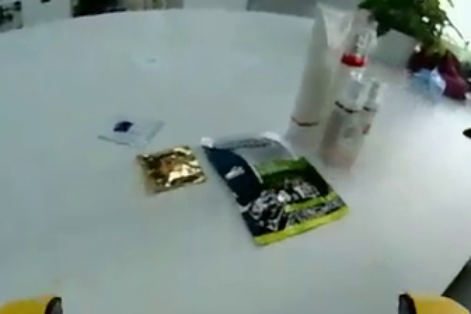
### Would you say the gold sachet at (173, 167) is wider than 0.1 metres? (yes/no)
no

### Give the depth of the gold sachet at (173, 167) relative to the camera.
Around 326 millimetres.

